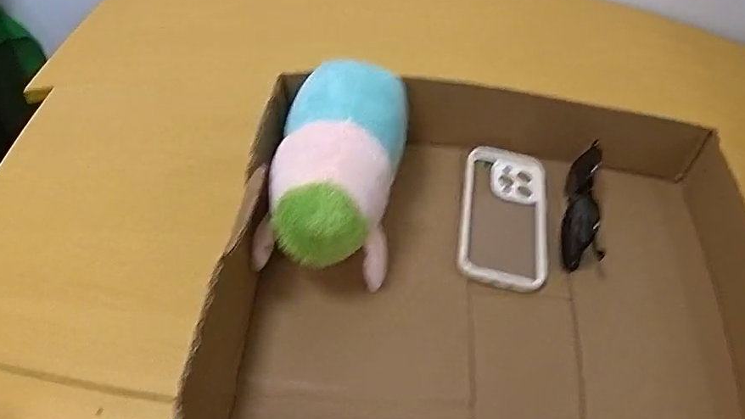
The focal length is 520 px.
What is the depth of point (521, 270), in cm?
41.7
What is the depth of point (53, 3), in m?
0.88
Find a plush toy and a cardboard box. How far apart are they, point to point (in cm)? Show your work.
Plush toy: pixel (342, 148), depth ≈ 35.9 cm
Cardboard box: pixel (658, 359), depth ≈ 36.9 cm
Difference across the image ≈ 30.8 cm
Depth difference = 36.9 - 35.9 = 1.0 cm
Straight-line distance = √(difference across the image² + depth difference²) = √(30.8² + 1.0²) = 30.8 cm
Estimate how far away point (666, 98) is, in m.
0.58
